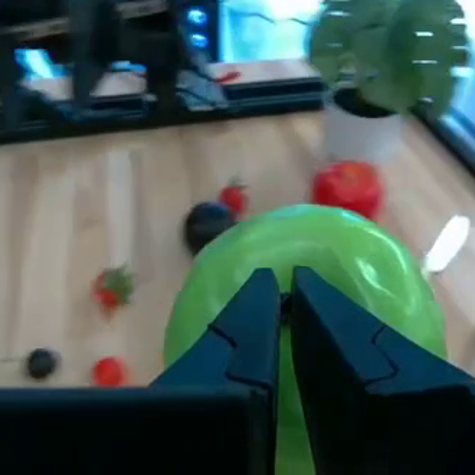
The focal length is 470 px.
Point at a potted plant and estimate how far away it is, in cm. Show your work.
Position in the image: (386, 38)
Edges: (321, 74), (468, 51)
Span in the image = sqrt((468 - 321)^2 + (74 - 51)^2) = 149 px
Actual span ≈ 14.7 cm
Depth = focal length * actual span / span in the image = 470 * 14.7 / 149 = 46.4 cm
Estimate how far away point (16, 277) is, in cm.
46.0
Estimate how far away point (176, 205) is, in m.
0.547
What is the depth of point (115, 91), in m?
0.705
